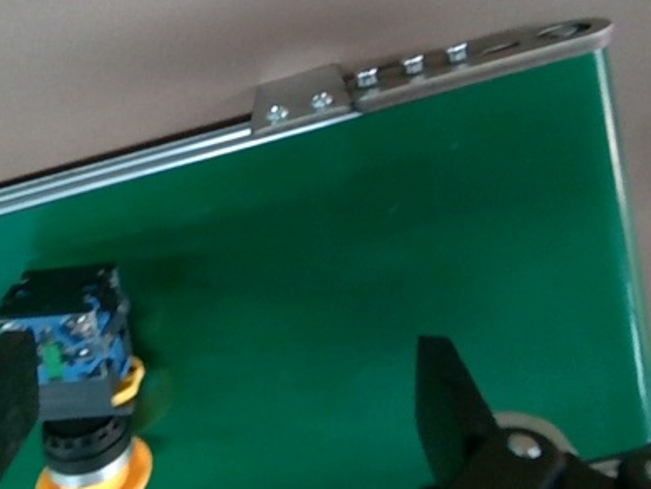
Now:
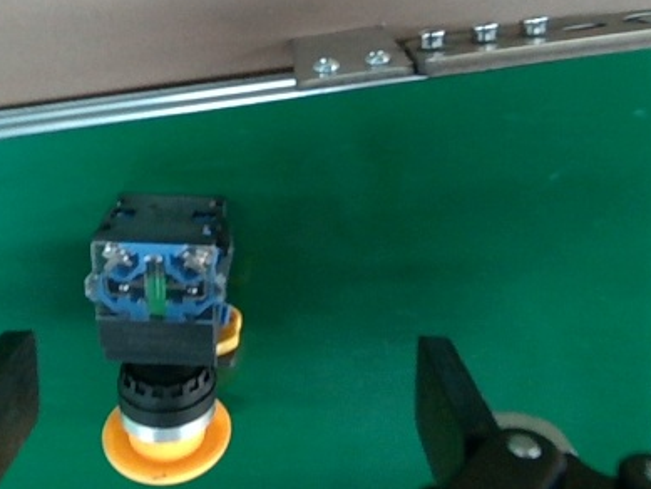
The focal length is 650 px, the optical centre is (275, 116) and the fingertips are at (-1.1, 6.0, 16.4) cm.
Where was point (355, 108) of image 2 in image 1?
[304, 148]
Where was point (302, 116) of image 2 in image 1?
[258, 162]
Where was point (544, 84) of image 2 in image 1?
[470, 106]
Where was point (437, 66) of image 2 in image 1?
[371, 102]
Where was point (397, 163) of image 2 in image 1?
[350, 192]
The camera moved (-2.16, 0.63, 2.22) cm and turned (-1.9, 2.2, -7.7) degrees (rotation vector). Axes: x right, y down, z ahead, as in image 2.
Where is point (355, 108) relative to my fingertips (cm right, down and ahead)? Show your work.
Same point in image 1: (304, 148)
Lens distortion: small
Corrected for the turn = (304, 148) rotated by (1.9, -2.2, 7.7) degrees = (276, 128)
Shift in x = 276 - 355 = -79 px
Pixels from centre = 276 - 275 = 1 px
Depth = (focal length × move right - pixels from centre × move ahead) / shift = (650 × (-2.16) - 1 × 2.22) / (-79) = (-1404 - 2.22) / (-79) = -1406.22 / (-79) = 17.8 cm
Right of the camera = (x - centre x) × depth / focal length = (355 - 275) × 17.8 / 650 = 2.2 cm
Down from the camera = (y - centre y) × depth / focal length = (108 - 116) × 17.8 / 650 = -0.2 cm
From the fingertips = (right, down, depth) - fingertips = (2.2, -0.2, 17.8) - (-1.1, 6.0, 16.4) = (3.3, -6.2, 1.4) cm
Would closing now pinch that exact spot? no
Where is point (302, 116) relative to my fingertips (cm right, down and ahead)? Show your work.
Same point in image 1: (258, 162)
Lens distortion: small
Corrected for the turn = (258, 162) rotated by (1.9, -2.2, 7.7) degrees = (229, 136)
Shift in x = 229 - 302 = -73 px
Pixels from centre = 229 - 275 = -46 px
Depth = (focal length × move right - pixels from centre × move ahead) / shift = (650 × (-2.16) - (-46) × 2.22) / (-73) = (-1404 - (-102.12)) / (-73) = -1301.88 / (-73) = 17.8 cm
Right of the camera = (x - centre x) × depth / focal length = (302 - 275) × 17.8 / 650 = 0.7 cm
Down from the camera = (y - centre y) × depth / focal length = (116 - 116) × 17.8 / 650 = 0.0 cm
From the fingertips = (right, down, depth) - fingertips = (0.7, 0.0, 17.8) - (-1.1, 6.0, 16.4) = (1.8, -6.0, 1.4) cm
Would closing now pinch that exact spot? no
